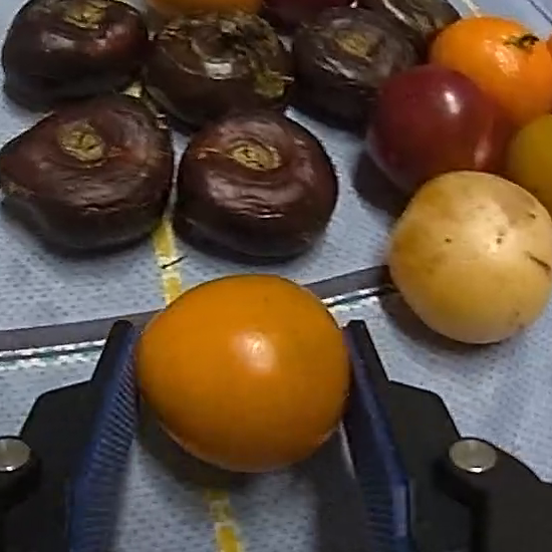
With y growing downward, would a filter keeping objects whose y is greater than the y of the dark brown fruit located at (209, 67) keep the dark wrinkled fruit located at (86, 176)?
Yes.
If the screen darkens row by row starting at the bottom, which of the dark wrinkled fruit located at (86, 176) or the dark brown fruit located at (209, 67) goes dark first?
The dark wrinkled fruit.
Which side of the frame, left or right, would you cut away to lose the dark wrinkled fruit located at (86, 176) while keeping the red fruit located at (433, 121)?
Left.
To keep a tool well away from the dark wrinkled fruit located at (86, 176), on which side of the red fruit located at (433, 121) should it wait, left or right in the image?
Right.
